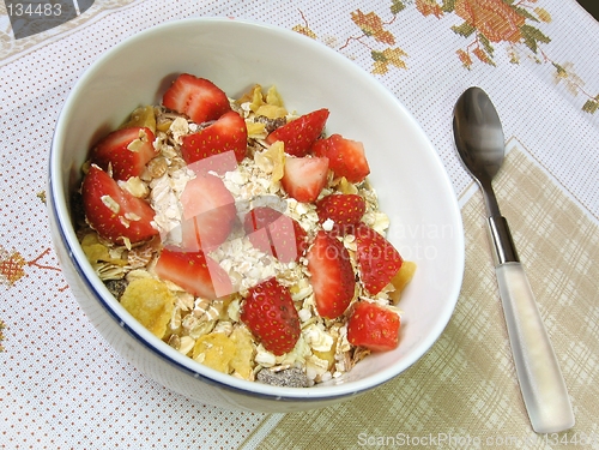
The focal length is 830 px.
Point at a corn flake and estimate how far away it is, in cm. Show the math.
Location: (150, 304)
Endpoints: (133, 280), (165, 331)
Apparent size = sqrt((165 - 133)^2 + (331 - 280)^2) = 60 px
Physical size ≈ 2.0 cm
Depth = focal length * physical size / apparent size = 830 * 2.0 / 60 = 27.7 cm
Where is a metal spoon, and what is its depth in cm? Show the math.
Location: (510, 270)
Endpoints: (467, 90), (554, 431)
Apparent size = sqrt((554 - 467)^2 + (431 - 90)^2) = 352 px
Physical size ≈ 15.1 cm
Depth = focal length * physical size / apparent size = 830 * 15.1 / 352 = 35.6 cm
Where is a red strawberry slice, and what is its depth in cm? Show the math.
Location: (331, 275)
Endpoints: (325, 232), (336, 317)
Apparent size = sqrt((336 - 325)^2 + (317 - 232)^2) = 86 px
Physical size ≈ 3.1 cm
Depth = focal length * physical size / apparent size = 830 * 3.1 / 86 = 29.9 cm
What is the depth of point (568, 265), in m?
0.39
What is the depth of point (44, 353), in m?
0.29
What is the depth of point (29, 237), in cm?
30.7
